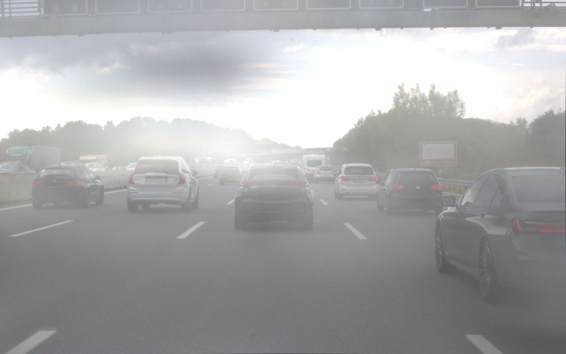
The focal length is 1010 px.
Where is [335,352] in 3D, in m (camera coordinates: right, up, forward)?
(0.47, -1.51, 8.61)

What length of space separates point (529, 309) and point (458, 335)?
2.26 ft

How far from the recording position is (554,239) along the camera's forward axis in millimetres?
9378

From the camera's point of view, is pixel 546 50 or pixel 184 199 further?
pixel 546 50

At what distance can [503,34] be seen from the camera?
3388cm

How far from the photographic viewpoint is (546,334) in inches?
366

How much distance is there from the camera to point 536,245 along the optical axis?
30.7ft

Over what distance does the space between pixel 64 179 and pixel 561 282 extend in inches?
972

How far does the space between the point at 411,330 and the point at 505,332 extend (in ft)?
2.92

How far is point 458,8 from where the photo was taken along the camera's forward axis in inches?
1313

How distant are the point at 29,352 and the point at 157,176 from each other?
21240 mm

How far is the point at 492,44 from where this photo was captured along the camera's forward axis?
1333 inches

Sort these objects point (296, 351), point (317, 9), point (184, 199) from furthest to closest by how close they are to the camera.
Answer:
point (317, 9)
point (184, 199)
point (296, 351)

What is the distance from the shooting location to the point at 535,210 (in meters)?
9.44

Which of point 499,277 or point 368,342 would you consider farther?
point 499,277

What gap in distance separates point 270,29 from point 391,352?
25.8m

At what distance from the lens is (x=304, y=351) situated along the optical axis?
840 centimetres

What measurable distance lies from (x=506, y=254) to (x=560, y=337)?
89cm

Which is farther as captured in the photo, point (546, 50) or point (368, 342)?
point (546, 50)

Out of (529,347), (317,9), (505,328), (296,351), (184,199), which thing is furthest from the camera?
(317,9)

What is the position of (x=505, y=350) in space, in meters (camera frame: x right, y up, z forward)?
(1.96, -1.53, 8.80)

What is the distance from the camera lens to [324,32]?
3365cm

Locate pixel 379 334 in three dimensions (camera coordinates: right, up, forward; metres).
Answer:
(0.92, -1.50, 9.45)
